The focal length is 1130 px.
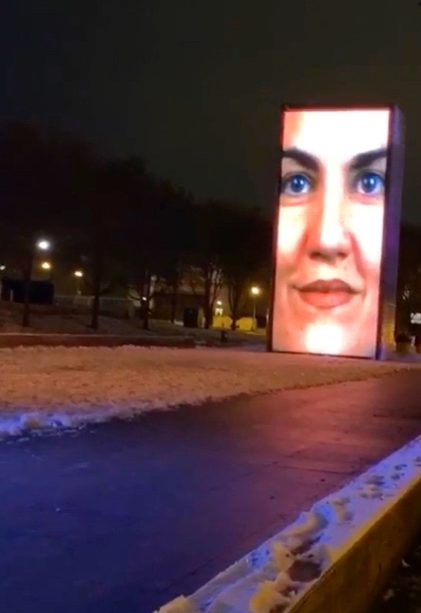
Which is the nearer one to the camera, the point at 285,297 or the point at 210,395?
the point at 210,395

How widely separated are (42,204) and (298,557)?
142ft

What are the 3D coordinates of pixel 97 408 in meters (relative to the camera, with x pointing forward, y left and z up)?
(16.31, 1.63, -1.47)

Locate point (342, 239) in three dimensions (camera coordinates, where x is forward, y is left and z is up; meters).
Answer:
(47.54, -5.54, 2.82)

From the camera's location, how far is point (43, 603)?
20.1 ft

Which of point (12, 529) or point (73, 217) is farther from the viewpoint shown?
point (73, 217)

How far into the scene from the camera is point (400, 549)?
29.8 ft

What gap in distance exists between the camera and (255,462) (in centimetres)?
1185

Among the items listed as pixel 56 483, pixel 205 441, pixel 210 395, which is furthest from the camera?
pixel 210 395

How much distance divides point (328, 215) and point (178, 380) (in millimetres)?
25410

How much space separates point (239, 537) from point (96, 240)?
45.0 m

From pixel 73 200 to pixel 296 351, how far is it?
1196cm

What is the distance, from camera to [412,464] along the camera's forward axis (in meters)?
10.7

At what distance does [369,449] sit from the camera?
1356 cm

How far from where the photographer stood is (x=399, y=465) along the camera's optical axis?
35.1ft

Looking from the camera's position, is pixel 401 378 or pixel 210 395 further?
pixel 401 378

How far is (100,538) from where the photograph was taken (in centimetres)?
777

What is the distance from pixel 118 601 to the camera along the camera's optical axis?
20.4ft

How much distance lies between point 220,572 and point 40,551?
1.32 metres

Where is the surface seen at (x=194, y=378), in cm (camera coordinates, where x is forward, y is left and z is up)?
(2482, 35, -157)

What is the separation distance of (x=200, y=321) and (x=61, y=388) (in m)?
58.2

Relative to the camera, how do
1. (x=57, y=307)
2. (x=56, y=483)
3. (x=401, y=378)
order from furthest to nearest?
(x=57, y=307) > (x=401, y=378) > (x=56, y=483)

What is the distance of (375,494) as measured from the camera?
8.79 m
